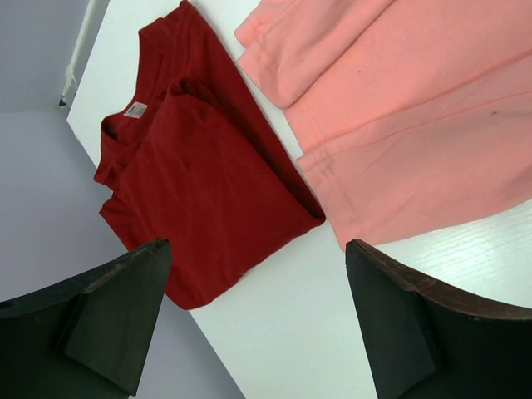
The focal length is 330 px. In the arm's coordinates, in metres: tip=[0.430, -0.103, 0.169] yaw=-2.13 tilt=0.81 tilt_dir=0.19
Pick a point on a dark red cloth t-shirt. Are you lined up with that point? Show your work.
Dark red cloth t-shirt: pixel (200, 174)
Spot straight below the gripper: (363, 176)
Error right in the picture ≈ -0.169 m
Error up in the picture ≈ -0.018 m
Picture right, in the arm's axes = (cos(yaw), sin(yaw)) = (cos(-2.13), sin(-2.13)) = (-0.531, -0.848)
Picture up, in the arm's axes = (-sin(yaw), cos(yaw)) = (0.848, -0.531)
Move = error right · picture right + error up · picture up = -0.169 · (-0.531, -0.848) + (-0.018) · (0.848, -0.531) = (0.074, 0.153) m
New position = tip + move = (0.430, -0.103) + (0.074, 0.153) = (0.504, 0.050) m
Distance to move = √(0.074² + 0.153²) = 0.170 m
Lined up (within 0.02 m)? 0.170 ≥ 0.02, so no
